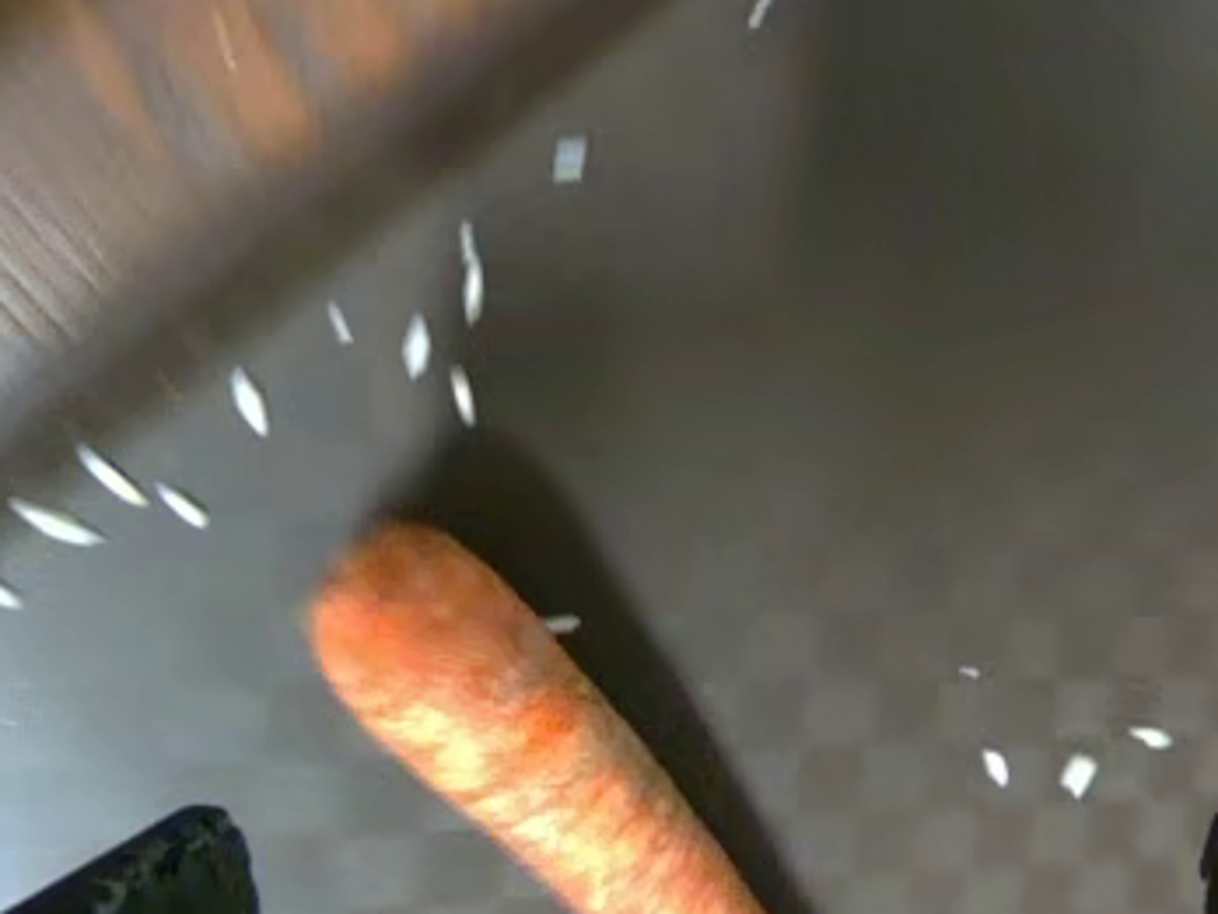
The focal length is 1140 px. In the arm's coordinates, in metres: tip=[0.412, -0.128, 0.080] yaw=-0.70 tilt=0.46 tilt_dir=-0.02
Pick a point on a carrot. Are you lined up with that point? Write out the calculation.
Carrot: at (460, 688)
Going straight down, the gripper lands at: (540, 624)
Offset right in the picture ≈ -0.012 m
Offset up in the picture ≈ -0.006 m
Picture right, in the arm's axes = (cos(yaw), sin(yaw)) = (cos(-0.70), sin(-0.70)) = (0.765, -0.644)
Picture up, in the arm's axes = (-sin(yaw), cos(yaw)) = (0.644, 0.765)
Move = offset right · picture right + offset up · picture up = -0.012 · (0.765, -0.644) + (-0.006) · (0.644, 0.765) = (-0.013, 0.003) m
Goal = tip + move = (0.412, -0.128) + (-0.013, 0.003) = (0.399, -0.125) m
Distance to move = √((-0.013)² + 0.003²) = 0.013 m
Lined up (within 0.02 m)? 0.013 < 0.02, so yes
